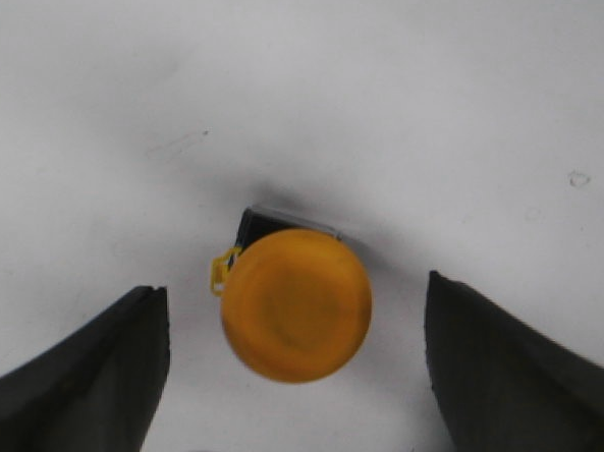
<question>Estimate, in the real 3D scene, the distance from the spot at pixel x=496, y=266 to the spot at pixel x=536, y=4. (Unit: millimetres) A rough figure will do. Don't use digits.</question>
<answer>One hundred five millimetres.</answer>
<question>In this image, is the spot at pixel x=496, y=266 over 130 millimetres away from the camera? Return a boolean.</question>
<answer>True</answer>
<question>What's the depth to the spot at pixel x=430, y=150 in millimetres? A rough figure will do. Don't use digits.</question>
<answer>One hundred ninety-nine millimetres.</answer>
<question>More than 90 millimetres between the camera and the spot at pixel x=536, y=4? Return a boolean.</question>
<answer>True</answer>
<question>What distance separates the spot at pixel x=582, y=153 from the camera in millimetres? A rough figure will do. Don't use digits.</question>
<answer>Two hundred five millimetres.</answer>
